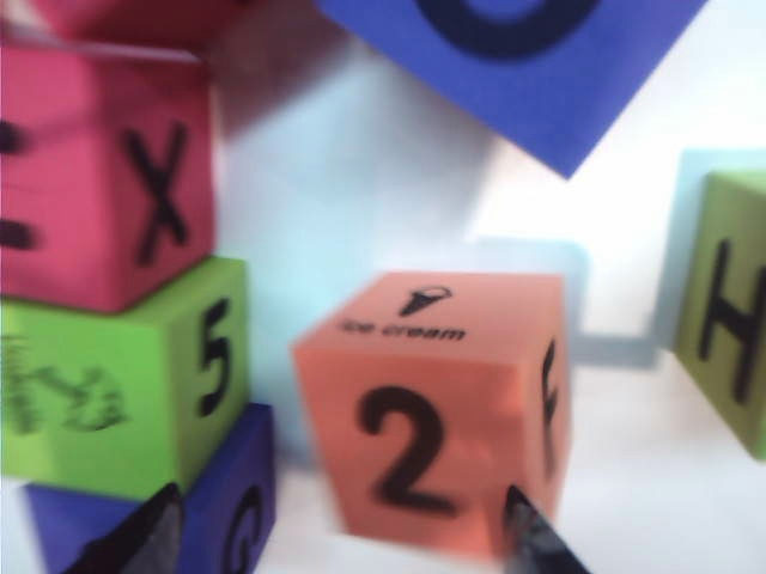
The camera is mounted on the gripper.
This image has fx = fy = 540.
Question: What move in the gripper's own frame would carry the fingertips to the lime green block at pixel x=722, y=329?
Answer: 8.3 centimeters to the right, 1.1 centimeters up, 4.0 centimeters forward

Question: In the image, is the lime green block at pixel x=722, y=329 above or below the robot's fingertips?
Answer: above

